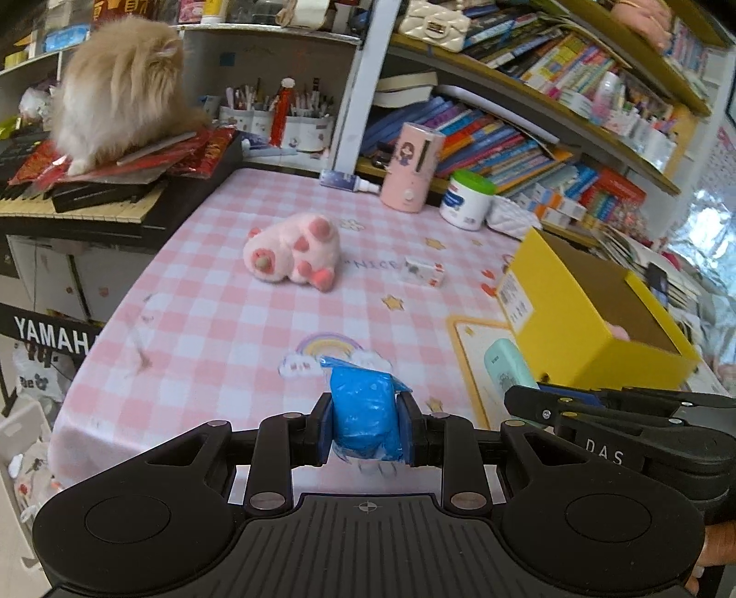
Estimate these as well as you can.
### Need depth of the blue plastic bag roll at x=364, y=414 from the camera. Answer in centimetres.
12.4 cm

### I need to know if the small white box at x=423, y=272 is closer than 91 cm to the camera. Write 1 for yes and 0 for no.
1

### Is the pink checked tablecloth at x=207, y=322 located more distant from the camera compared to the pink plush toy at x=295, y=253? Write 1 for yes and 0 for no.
0

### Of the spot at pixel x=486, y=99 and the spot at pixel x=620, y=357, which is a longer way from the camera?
the spot at pixel x=486, y=99

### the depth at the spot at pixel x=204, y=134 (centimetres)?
52.3 cm

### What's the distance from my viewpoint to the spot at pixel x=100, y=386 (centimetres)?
22.0 cm

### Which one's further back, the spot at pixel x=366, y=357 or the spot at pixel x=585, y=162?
the spot at pixel x=585, y=162

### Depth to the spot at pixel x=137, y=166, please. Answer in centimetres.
39.1 cm

